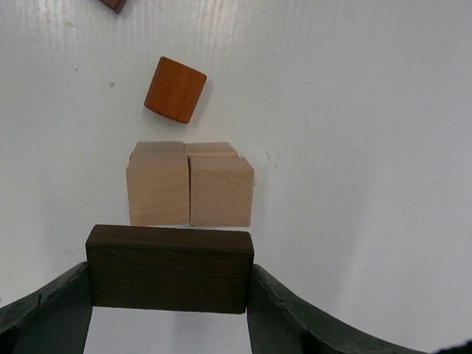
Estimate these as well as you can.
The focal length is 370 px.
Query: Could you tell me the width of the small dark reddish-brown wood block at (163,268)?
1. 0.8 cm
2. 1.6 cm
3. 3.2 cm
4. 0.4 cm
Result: 3
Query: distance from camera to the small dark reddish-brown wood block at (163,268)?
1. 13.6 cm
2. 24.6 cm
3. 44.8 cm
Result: 1
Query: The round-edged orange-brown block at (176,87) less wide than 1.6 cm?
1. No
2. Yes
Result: 1
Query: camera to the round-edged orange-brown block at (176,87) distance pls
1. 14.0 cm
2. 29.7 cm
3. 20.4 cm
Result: 3
